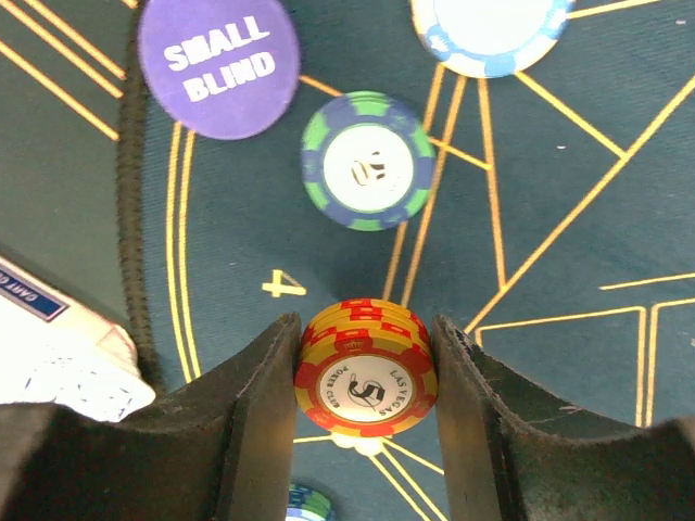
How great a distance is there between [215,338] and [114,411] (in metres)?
0.052

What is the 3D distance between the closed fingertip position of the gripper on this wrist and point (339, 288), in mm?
33

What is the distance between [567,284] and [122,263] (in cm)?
16.4

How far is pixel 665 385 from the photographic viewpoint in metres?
0.174

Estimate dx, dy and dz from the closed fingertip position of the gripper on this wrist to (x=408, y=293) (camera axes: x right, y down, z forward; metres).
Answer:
(0.017, -0.016, 0.023)

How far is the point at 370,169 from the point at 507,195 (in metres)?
0.047

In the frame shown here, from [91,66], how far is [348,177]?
0.297ft

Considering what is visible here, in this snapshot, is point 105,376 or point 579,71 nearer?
point 579,71

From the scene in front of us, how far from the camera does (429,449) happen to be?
7.93 inches

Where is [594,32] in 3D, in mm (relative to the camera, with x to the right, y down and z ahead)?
(70, -65, 130)

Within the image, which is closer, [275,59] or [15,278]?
[275,59]

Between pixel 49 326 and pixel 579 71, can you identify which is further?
pixel 49 326

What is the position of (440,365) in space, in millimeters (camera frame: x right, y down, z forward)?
(25, 29, 127)

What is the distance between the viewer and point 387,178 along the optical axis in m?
0.144

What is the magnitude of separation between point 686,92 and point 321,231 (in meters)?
0.120

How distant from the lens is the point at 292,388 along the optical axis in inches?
4.92

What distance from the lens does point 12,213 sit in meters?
0.180

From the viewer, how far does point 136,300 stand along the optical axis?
7.38 inches

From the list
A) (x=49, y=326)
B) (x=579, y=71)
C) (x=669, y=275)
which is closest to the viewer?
(x=579, y=71)

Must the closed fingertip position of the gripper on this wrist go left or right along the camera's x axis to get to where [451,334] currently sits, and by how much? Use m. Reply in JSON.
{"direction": "right", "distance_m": 0.021}

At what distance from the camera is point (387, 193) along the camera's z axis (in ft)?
0.479

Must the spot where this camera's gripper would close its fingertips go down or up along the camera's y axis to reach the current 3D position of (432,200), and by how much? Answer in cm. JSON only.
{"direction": "up", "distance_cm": 4.8}

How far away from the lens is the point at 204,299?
0.183 m

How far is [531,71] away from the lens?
13.6cm

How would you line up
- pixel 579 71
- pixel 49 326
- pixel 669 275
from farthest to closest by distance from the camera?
pixel 49 326, pixel 669 275, pixel 579 71

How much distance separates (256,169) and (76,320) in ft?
0.316

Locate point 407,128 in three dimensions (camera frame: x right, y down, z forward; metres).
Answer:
(0.018, -0.039, 0.138)
